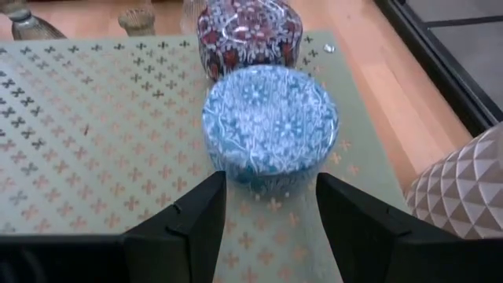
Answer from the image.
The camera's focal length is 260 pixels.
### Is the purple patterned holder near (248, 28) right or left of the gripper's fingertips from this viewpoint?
Left.

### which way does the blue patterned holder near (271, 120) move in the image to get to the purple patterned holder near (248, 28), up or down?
Up.

